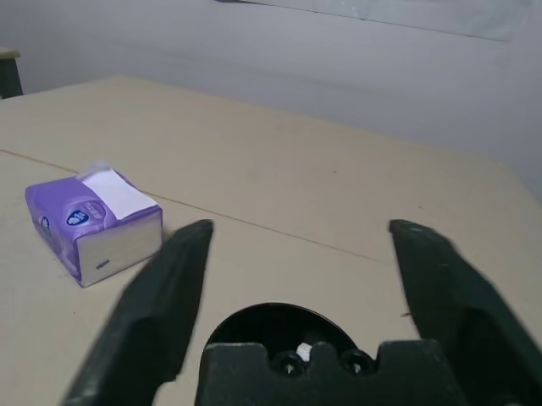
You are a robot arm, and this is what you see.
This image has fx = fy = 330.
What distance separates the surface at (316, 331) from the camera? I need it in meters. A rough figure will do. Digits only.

0.19

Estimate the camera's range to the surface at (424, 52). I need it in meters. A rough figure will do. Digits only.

1.05

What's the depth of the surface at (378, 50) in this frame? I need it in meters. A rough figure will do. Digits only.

1.09

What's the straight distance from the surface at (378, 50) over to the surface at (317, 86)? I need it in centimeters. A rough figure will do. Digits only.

23

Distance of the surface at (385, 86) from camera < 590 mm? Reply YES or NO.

NO

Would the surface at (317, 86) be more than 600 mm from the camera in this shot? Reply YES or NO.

YES

